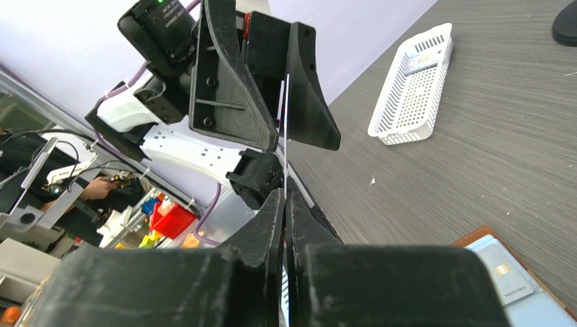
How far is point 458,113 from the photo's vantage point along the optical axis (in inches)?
17.65

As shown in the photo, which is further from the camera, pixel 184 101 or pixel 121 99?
pixel 121 99

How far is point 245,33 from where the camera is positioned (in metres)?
0.23

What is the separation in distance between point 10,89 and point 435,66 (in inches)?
31.81

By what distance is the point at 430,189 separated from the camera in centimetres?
40.1

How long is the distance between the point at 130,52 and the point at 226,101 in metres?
0.52

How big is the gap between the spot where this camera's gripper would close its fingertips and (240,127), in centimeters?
7.2

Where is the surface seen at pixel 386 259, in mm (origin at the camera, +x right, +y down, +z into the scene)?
(11, 11, 33)

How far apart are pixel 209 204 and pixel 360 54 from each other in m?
0.59

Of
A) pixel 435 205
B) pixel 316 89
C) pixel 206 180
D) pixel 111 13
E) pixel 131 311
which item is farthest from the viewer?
pixel 206 180

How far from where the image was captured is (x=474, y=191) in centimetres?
35.8

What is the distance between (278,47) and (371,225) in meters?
0.29

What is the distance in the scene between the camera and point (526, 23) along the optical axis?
0.47 meters

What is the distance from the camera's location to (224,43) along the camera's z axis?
20.0 centimetres

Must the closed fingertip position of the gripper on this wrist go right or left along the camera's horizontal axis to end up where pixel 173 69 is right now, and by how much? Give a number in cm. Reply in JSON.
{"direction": "left", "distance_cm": 11.5}

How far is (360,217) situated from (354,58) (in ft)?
1.59

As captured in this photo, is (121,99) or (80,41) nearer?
(121,99)

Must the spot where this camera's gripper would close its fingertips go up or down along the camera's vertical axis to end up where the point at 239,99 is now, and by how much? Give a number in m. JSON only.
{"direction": "up", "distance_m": 0.061}

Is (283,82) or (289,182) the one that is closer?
(283,82)

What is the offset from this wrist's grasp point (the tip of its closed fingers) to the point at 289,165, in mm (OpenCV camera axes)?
(1, -14, 542)

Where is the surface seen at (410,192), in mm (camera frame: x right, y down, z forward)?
(172, 39, 420)

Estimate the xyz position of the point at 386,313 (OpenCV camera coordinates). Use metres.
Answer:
(0.010, 0.015, 0.029)

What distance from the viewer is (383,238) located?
1.324 feet

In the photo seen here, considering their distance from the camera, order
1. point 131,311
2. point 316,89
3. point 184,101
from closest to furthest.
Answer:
1. point 131,311
2. point 316,89
3. point 184,101

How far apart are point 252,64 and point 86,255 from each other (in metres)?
0.22

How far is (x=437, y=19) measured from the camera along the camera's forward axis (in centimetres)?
65.4

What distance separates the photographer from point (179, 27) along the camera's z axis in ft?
0.89
